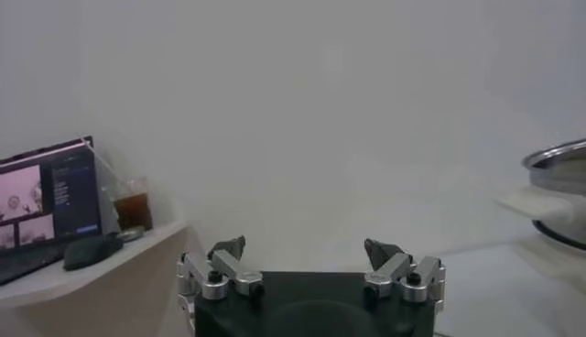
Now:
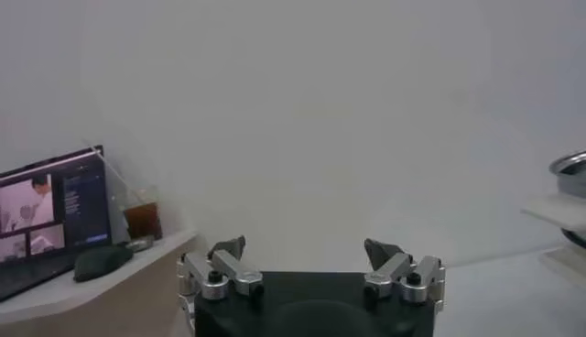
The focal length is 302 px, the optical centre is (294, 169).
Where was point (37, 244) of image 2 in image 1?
[26, 234]
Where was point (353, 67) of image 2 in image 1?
[343, 61]
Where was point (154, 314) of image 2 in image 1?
[144, 304]
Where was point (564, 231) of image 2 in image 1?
[534, 222]
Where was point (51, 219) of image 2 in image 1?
[40, 209]
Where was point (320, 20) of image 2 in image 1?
[311, 14]
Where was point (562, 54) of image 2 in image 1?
[545, 53]
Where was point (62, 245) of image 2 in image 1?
[52, 236]
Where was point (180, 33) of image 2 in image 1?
[171, 24]
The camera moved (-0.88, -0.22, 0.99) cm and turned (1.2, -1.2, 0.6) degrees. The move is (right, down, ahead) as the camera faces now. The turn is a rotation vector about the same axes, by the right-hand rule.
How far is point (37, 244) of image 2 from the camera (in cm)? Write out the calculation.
Same point in image 1: (26, 234)
Lens distortion: small
Without the rotation = (26, 234) rotated by (-1.2, 1.2, -0.6) degrees = (37, 242)
Shift in y = 242 − 244 = -2 px, too small to triangulate
Estimated depth ≈ 73.9 cm
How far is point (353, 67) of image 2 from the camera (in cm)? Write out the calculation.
Same point in image 1: (343, 61)
Lens distortion: small
Without the rotation = (343, 61) rotated by (-1.2, 1.2, -0.6) degrees = (348, 67)
Shift in x = 348 − 353 = -5 px, too small to triangulate
Estimated depth ≈ 64.2 cm
